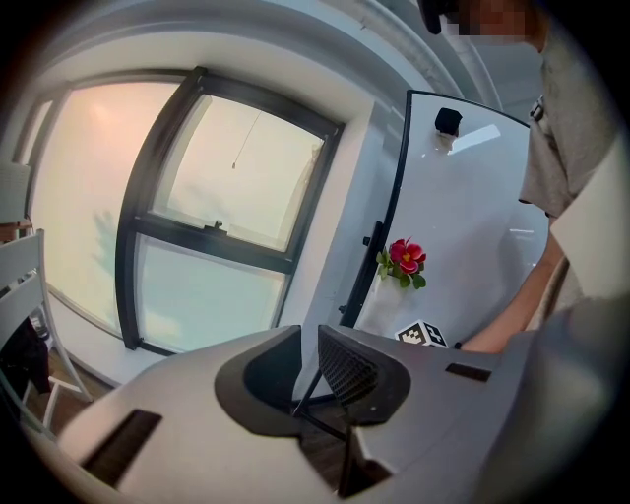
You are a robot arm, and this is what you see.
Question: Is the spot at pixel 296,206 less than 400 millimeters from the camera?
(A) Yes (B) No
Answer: (B) No

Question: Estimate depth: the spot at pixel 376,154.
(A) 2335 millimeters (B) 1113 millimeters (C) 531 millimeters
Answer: (C) 531 millimeters

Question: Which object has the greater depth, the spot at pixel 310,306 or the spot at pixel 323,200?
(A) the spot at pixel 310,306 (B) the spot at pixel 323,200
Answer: (B) the spot at pixel 323,200

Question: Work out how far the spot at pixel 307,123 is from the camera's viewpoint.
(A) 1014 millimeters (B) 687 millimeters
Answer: (B) 687 millimeters

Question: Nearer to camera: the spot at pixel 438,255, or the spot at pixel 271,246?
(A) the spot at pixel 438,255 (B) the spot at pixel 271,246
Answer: (A) the spot at pixel 438,255

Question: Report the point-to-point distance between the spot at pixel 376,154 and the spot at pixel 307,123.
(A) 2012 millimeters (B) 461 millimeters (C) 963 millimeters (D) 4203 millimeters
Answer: (B) 461 millimeters

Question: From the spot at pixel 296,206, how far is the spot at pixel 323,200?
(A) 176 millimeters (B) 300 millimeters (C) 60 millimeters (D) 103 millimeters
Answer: (A) 176 millimeters

